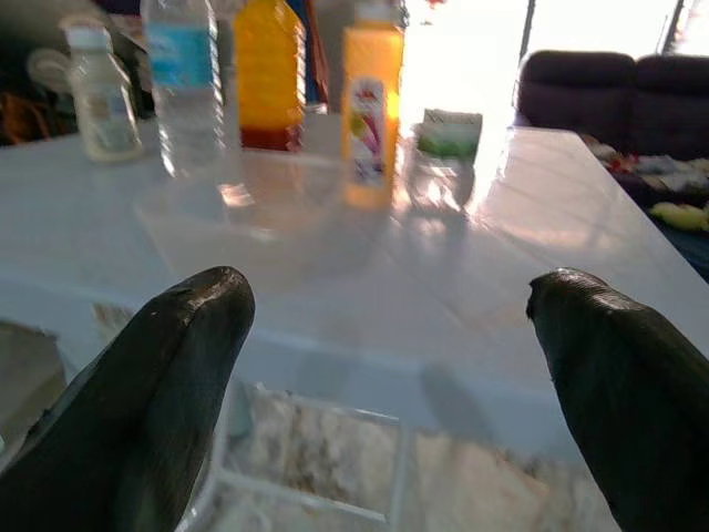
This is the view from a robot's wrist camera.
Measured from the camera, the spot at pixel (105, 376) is 0.060 metres away.
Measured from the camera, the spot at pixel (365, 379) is 0.229 metres away.
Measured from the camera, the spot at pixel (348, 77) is 0.374 metres away.
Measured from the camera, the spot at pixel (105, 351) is 0.066 metres away.
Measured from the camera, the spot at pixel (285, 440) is 1.061 metres away.
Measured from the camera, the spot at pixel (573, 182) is 0.524 metres away.
